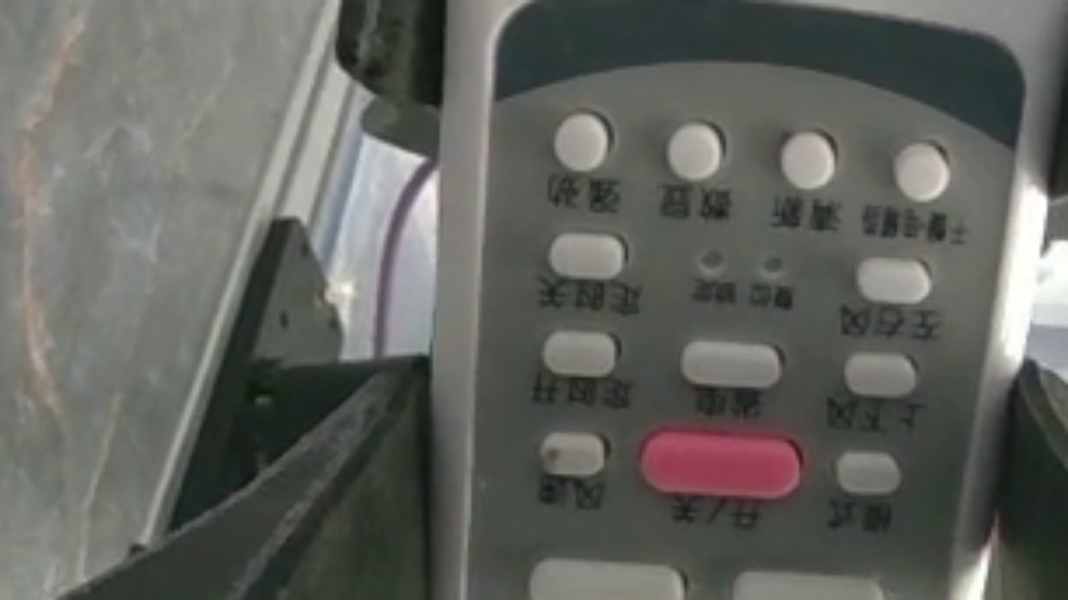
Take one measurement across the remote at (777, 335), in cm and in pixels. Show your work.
Actual size ≈ 5.0 cm
Edge pixels: (439, 319), (1021, 347)
Apparent size = √((1021 − 439)² + (347 − 319)²) = 583 px
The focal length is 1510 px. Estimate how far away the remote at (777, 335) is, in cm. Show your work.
Distance from the camera = focal length × actual size / apparent size = 1510 × 5.0 / 583 = 13.0 cm
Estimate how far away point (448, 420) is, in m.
0.13
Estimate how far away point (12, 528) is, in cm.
38.1
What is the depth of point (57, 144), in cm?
42.8
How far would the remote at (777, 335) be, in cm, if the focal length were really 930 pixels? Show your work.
Distance from the camera = focal length × actual size / apparent size = 930 × 5.0 / 583 = 8.0 cm
